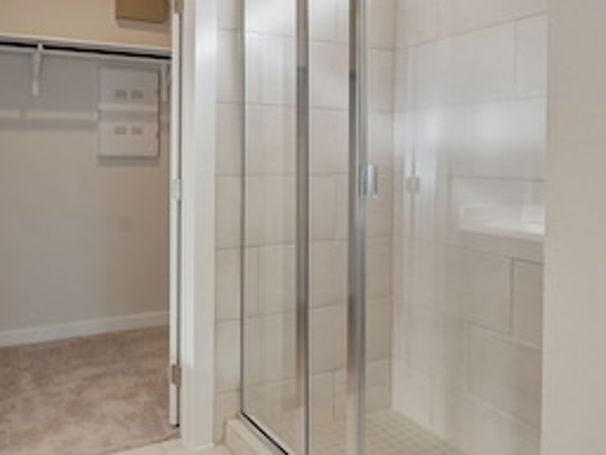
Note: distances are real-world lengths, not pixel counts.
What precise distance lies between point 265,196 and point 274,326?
544 mm

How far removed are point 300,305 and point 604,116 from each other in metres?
1.50

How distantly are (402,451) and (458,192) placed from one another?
1.05 meters

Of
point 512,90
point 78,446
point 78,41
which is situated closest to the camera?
point 512,90

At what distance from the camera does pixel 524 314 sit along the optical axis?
2.00m

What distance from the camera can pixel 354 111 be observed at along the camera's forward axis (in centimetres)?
186

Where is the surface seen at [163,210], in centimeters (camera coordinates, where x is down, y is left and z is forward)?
(-15, 99, 374)

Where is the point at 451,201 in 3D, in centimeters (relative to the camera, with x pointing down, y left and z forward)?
(-13, -59, 222)

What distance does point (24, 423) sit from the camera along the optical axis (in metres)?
2.47

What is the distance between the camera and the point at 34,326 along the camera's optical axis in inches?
134

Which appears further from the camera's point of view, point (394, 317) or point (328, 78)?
point (394, 317)

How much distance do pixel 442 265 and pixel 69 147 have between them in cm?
244

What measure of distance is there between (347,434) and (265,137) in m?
1.15

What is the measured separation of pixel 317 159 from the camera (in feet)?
6.81

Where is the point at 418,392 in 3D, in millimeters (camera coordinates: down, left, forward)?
(678, -484, 2472)

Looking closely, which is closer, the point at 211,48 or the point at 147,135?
the point at 211,48

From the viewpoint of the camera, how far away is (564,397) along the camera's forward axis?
991 millimetres

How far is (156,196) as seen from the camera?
12.1 feet

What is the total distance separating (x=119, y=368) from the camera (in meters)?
3.09

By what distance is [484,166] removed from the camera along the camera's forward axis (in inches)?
82.2

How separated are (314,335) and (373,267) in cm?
36

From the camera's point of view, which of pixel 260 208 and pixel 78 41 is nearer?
pixel 260 208

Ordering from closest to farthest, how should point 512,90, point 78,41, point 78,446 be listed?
point 512,90
point 78,446
point 78,41
